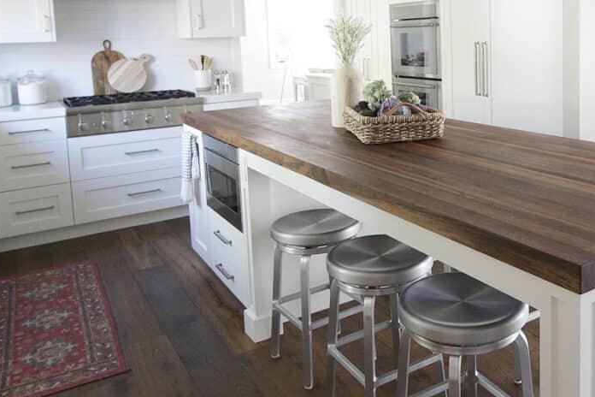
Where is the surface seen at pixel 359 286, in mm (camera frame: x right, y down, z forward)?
(198, 279, 2020)

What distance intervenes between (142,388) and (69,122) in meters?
2.49

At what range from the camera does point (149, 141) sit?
186 inches

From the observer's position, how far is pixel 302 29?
10134 millimetres

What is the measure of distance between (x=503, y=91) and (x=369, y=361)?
131 inches

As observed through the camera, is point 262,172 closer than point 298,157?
No

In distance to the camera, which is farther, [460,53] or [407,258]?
[460,53]

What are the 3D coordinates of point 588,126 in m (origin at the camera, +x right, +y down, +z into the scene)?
(2.00, -0.50, 4.30)

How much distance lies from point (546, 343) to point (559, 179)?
559 mm

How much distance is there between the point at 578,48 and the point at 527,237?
11.2 feet

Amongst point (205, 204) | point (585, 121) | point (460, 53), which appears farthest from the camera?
point (460, 53)

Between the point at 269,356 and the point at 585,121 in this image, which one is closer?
the point at 269,356

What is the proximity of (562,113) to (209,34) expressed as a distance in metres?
2.89

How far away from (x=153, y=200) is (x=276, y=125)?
2.24m

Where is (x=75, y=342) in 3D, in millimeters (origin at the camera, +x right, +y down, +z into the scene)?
(-1029, 667, 2958)

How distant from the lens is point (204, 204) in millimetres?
3576

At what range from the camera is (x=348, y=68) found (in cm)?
251

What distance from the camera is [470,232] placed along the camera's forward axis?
50.9 inches

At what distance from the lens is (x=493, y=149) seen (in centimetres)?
207

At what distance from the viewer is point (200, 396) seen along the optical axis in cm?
247

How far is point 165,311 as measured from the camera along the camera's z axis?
3.27 m

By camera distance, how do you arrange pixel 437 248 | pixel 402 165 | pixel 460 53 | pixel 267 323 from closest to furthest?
pixel 437 248, pixel 402 165, pixel 267 323, pixel 460 53

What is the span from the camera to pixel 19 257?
4.29 metres
